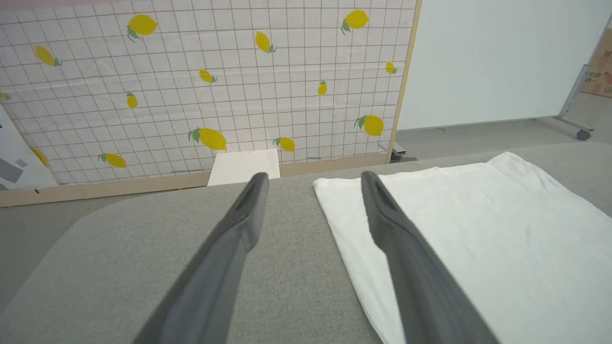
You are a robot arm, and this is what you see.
> How do the spot at pixel (184, 239) and the spot at pixel (146, 51) compare, which is closer to the camera?
spot at pixel (184, 239)
> Please determine how far apart the spot at pixel (291, 69) and the spot at pixel (146, 51) are. [metres] Number only.
0.416
> Give me the depth of the spot at pixel (488, 107). [metres] Number only.
1.156
> Check which of the spot at pixel (514, 93) and the spot at pixel (136, 19) is farther from the camera.
spot at pixel (514, 93)
> For this image, determine the depth of the spot at pixel (264, 20). [metres] Number only.
0.663
> is the spot at pixel (291, 69) closer than 2 meters to the camera
yes
> Quick check: how far is the spot at pixel (514, 93) from the spot at pixel (136, 19), in metres? Number only.
1.590
